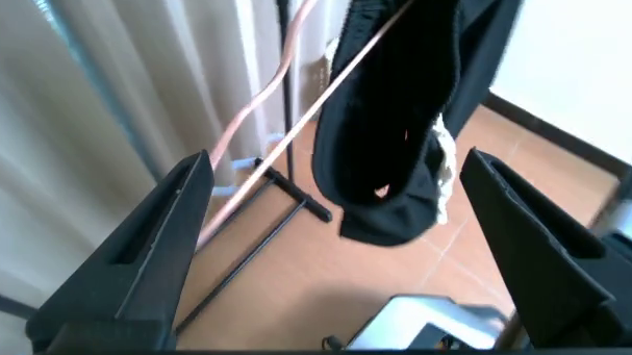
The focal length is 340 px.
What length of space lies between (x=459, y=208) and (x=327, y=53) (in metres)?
0.819

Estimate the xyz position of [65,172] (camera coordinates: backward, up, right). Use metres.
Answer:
(-0.817, 0.013, -0.608)

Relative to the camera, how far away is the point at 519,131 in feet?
5.277

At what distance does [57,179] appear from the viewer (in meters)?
0.807

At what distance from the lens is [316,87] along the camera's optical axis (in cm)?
150.6

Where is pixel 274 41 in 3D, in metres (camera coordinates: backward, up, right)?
(-1.112, 0.447, -0.137)

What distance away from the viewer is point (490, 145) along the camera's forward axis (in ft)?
5.104

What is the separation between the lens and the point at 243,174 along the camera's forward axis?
142.2cm

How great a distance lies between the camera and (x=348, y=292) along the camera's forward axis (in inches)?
45.92

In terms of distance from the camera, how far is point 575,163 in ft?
4.954

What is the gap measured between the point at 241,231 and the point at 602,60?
1506 mm

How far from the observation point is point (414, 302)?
907 millimetres

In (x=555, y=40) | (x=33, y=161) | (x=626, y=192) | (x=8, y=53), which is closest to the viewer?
(x=626, y=192)

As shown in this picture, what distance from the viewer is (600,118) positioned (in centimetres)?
139.4

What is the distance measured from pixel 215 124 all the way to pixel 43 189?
1.612 ft

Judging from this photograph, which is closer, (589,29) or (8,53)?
(8,53)

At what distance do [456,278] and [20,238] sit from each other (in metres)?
1.301

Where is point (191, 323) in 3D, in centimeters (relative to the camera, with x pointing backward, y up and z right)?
(-109.8, -47.2, -40.4)

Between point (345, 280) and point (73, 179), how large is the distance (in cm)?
86.3

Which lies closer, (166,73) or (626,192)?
(626,192)

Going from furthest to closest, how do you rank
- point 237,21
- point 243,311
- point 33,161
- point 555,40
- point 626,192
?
point 555,40 → point 243,311 → point 237,21 → point 33,161 → point 626,192

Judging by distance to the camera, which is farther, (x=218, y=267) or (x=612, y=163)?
(x=612, y=163)

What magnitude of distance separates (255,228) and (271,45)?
0.658 meters
